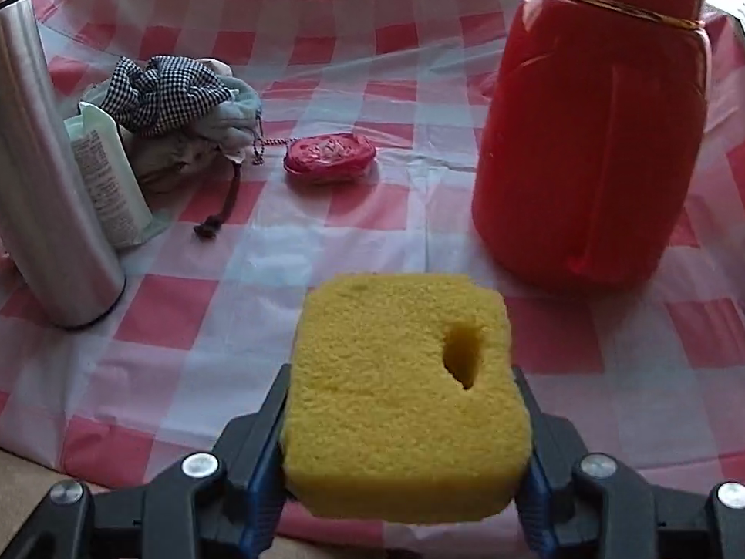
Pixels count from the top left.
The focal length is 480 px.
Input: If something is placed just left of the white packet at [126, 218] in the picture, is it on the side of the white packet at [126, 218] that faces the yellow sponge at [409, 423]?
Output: No
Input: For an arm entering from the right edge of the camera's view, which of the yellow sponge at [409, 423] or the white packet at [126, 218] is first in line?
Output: The yellow sponge
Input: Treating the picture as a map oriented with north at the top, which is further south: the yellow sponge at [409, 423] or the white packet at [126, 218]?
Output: The yellow sponge
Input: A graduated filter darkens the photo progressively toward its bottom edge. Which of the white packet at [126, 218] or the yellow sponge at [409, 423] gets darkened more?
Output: The yellow sponge
